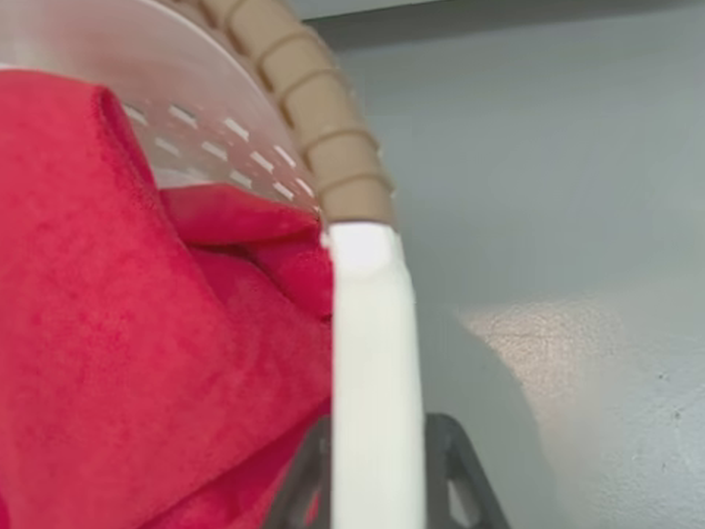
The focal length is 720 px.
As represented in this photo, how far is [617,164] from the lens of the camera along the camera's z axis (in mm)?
237

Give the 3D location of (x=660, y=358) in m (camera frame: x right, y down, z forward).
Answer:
(0.095, 0.028, 0.217)

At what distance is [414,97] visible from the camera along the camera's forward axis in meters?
0.24

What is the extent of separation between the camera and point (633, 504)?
0.675ft

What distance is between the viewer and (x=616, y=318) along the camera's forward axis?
222mm

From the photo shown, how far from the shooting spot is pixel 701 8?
245 mm

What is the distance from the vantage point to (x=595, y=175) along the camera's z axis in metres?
0.24

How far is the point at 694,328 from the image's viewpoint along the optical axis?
0.22 meters

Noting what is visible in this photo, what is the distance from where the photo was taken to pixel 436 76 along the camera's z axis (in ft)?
0.78

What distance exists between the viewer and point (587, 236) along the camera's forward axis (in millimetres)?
230
